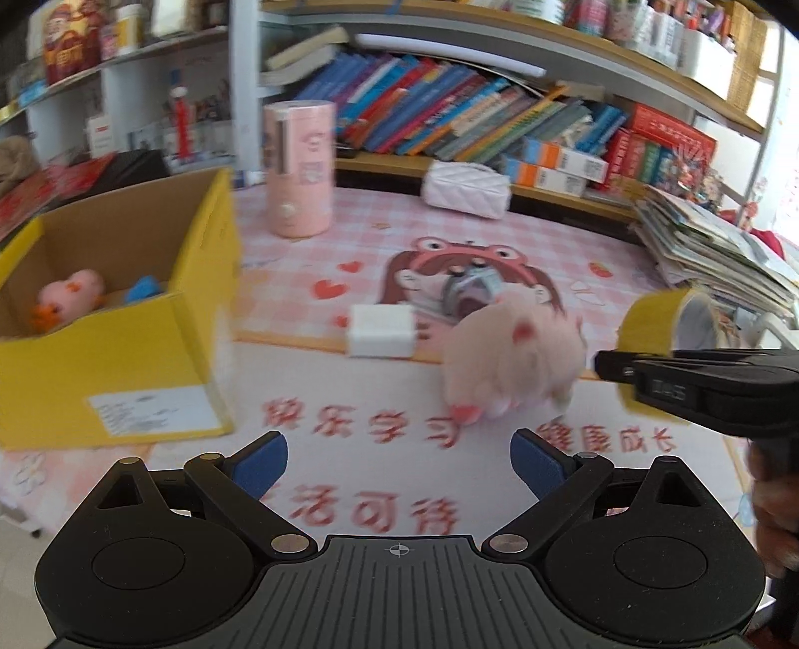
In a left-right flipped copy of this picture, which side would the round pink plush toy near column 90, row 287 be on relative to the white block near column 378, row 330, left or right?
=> right
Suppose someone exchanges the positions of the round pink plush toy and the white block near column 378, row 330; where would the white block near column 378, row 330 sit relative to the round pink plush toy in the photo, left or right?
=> left
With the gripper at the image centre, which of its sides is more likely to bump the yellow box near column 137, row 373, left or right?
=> left
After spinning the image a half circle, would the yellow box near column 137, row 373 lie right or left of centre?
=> right
